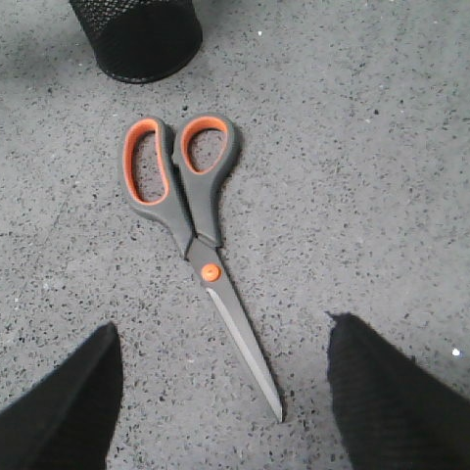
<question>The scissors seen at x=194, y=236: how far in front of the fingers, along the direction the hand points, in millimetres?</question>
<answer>153 mm</answer>
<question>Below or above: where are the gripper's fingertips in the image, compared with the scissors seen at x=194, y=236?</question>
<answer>below</answer>
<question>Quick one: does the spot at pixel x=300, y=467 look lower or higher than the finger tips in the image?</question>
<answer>lower</answer>
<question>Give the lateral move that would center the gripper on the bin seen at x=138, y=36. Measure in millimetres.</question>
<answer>58 mm to the left</answer>
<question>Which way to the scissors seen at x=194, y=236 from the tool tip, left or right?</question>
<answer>left</answer>
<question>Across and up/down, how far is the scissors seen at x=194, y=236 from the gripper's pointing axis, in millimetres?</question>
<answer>17 mm to the left, 30 mm down</answer>
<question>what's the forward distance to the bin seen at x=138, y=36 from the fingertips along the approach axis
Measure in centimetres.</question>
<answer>25.9 cm</answer>
